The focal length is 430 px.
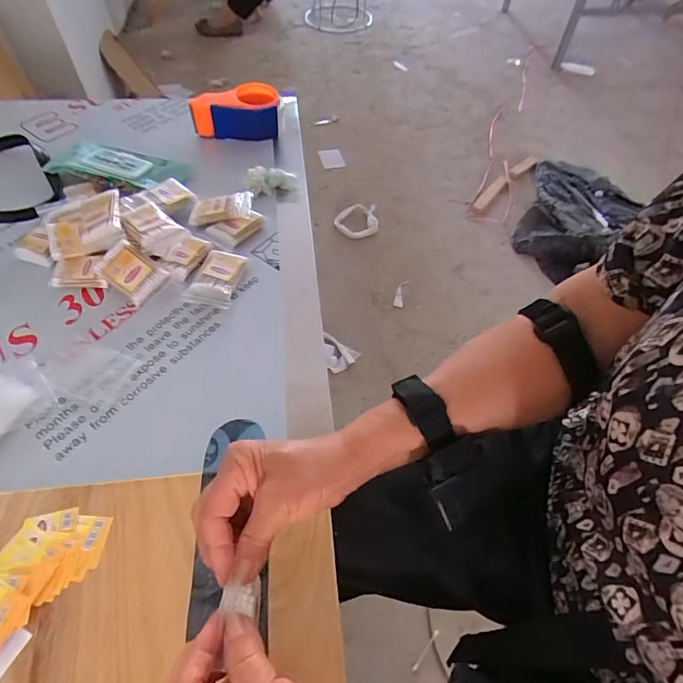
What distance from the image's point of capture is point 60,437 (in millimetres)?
467

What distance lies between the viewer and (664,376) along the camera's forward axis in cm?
20.6

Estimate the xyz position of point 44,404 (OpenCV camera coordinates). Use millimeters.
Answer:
(-330, 70, 483)

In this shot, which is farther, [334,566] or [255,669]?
[334,566]

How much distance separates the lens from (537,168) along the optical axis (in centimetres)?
153.2

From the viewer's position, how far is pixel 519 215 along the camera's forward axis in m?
1.376

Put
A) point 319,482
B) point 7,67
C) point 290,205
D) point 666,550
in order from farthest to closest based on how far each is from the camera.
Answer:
point 7,67, point 290,205, point 319,482, point 666,550

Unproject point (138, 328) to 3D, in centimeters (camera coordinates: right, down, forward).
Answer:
(-25.7, -1.6, 55.0)

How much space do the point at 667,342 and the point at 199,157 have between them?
0.860 m

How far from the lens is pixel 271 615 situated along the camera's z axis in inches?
13.03

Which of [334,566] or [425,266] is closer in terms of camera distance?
[334,566]

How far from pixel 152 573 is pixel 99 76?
72.03 inches

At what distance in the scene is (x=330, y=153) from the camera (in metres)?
1.574

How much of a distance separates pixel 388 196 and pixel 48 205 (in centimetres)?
104.1

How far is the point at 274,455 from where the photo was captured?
0.957 ft

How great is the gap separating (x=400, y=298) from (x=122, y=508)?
0.950 metres

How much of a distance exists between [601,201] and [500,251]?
0.431 m

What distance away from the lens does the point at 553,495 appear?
345 millimetres

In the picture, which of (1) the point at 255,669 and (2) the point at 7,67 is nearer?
(1) the point at 255,669

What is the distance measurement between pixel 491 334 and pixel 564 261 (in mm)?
1080

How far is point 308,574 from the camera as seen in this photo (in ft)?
1.154

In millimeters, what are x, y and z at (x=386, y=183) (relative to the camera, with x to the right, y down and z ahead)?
(152, -530, 1456)

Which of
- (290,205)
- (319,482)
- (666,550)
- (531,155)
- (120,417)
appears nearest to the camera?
(666,550)
